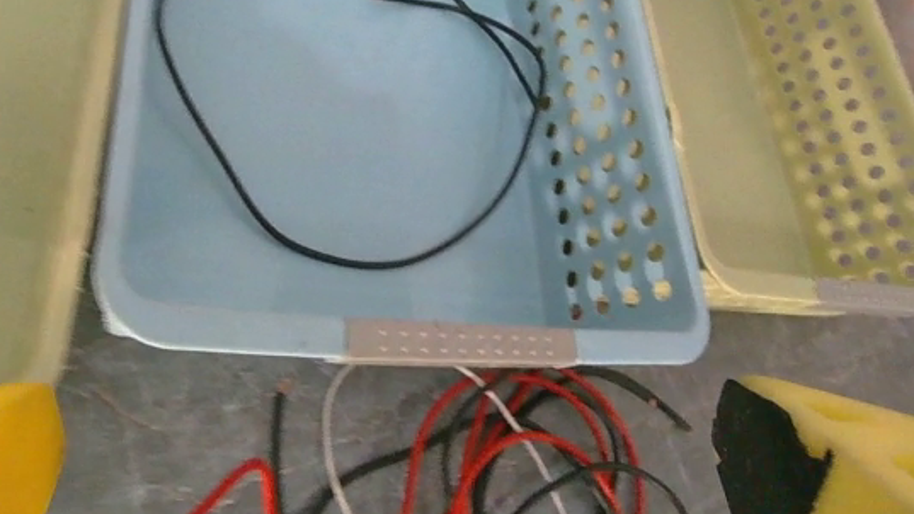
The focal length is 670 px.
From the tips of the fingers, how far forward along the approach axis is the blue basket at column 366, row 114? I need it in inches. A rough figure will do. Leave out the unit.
9
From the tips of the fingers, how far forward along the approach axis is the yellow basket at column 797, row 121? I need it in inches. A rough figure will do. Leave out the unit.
13
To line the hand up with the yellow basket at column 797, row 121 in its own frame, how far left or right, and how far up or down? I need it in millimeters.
right: 270; down: 90
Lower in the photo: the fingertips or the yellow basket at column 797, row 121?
the fingertips
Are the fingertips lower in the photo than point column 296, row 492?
no
